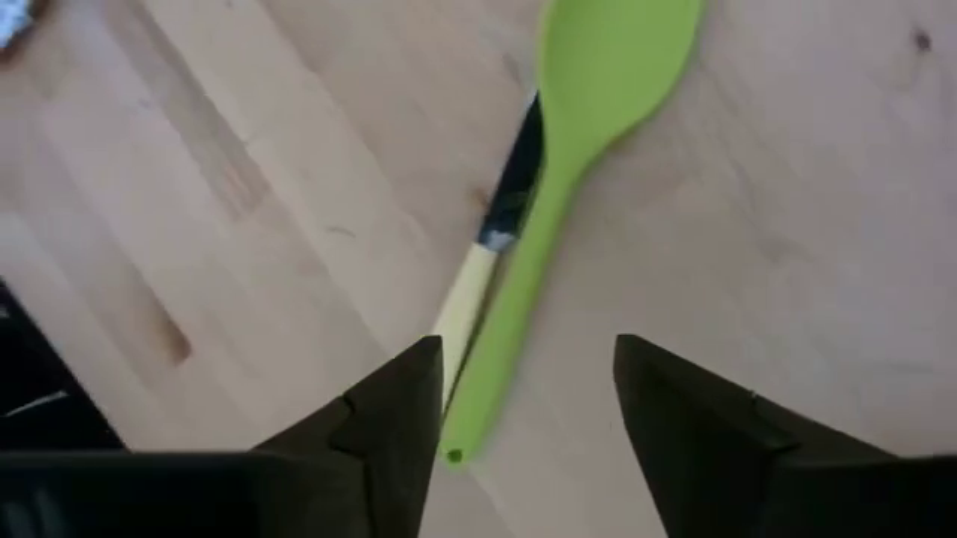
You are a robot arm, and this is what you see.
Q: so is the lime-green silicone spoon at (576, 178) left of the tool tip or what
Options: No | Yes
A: No
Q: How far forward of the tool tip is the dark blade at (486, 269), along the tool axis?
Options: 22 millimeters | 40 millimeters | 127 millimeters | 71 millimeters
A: 71 millimeters
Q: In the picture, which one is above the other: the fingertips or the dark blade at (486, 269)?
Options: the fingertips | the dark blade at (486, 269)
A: the dark blade at (486, 269)
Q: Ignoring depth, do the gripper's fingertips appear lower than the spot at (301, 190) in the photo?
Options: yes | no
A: yes
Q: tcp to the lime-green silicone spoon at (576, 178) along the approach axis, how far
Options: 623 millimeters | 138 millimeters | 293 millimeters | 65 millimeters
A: 65 millimeters
